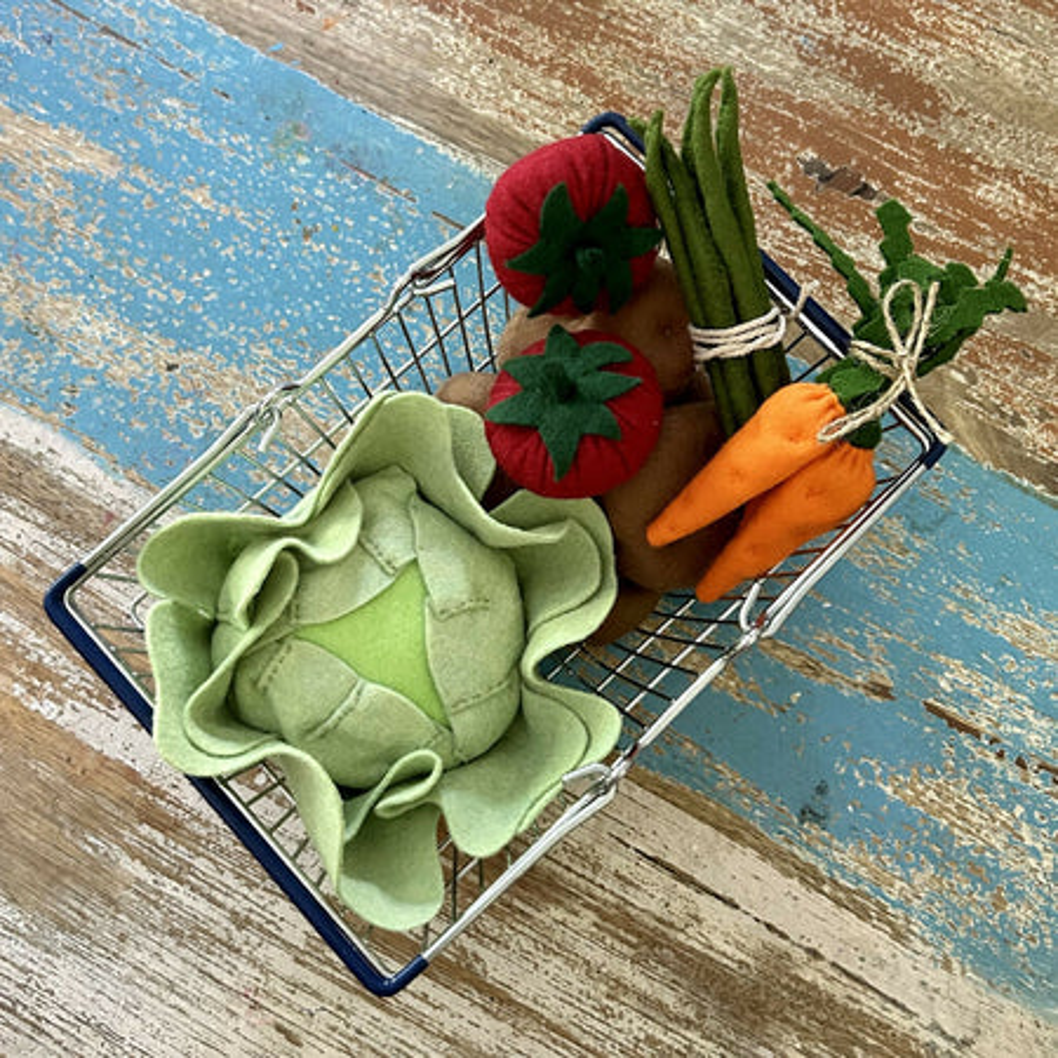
Operator: How long is the felt carrot at (835,412) please? Answer in inches. Format: JSON
Robot: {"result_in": 4.4}
Operator: What's the biggest dimension of the miniature metal basket at (292,461)? Answer in inches. Format: JSON
Robot: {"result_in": 9.7}
Operator: Let me know the depth of the brown felt potato at (631,325). Answer in inches. Format: JSON
Robot: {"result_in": 15.9}
Operator: Am I right that the miniature metal basket at (292,461) is wider than 15 inches? Format: JSON
Robot: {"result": false}
Operator: Determine the physical width of the felt cabbage at (384,652). Answer in inches. Format: JSON
Robot: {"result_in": 5.1}
Operator: What would you say the width of the brown felt potato at (631,325) is? Answer in inches. Format: JSON
Robot: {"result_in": 1.8}
